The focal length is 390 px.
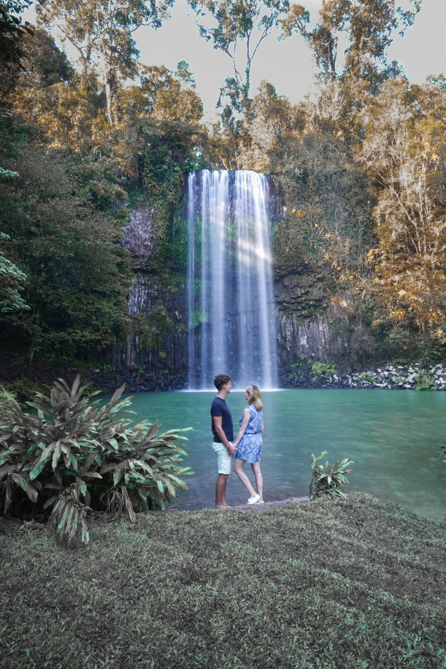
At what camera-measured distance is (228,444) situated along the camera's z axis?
189 inches

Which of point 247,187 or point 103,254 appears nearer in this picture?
point 103,254

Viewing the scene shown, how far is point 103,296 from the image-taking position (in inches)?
715

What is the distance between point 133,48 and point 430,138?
23.9m

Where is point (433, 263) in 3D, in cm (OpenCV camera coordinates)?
(1159, -393, 2134)

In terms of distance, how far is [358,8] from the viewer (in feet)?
102

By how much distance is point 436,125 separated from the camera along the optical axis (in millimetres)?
21375

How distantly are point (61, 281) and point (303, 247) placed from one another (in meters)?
15.1

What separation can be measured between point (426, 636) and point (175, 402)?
47.3 ft

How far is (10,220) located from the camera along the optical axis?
42.8ft

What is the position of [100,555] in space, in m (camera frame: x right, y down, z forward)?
(-0.87, 1.57, 2.76)

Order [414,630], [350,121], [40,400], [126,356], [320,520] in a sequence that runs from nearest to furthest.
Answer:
[414,630], [320,520], [40,400], [126,356], [350,121]

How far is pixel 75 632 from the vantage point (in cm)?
194

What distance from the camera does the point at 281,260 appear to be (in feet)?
80.1

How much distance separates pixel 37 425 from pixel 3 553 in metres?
1.24

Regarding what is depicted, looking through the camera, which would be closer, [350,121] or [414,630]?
[414,630]

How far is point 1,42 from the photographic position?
2.66 metres

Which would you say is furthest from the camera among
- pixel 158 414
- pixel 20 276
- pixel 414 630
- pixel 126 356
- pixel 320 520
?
pixel 126 356

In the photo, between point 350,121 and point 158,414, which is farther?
point 350,121

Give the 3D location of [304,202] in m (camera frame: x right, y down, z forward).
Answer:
(5.29, -8.59, 25.17)

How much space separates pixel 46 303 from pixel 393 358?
60.3 feet

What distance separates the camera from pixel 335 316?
2367 centimetres

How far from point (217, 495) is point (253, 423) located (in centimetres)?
99
